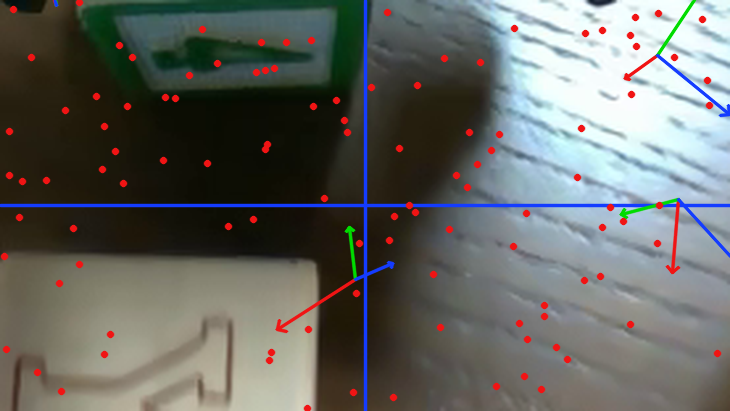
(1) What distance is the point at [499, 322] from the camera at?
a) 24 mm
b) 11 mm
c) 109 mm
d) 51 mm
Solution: c)
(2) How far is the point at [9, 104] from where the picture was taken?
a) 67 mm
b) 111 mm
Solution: b)
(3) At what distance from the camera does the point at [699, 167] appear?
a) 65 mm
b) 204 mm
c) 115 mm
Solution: c)
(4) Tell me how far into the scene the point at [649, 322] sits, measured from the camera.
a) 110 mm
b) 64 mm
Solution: a)
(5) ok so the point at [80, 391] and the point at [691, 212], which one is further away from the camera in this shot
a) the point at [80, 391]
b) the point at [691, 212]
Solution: b)
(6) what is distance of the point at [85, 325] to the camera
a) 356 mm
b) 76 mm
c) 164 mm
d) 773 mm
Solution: b)
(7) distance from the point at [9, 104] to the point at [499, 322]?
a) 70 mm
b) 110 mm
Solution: a)
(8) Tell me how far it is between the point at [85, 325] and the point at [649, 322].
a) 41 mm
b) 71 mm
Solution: b)
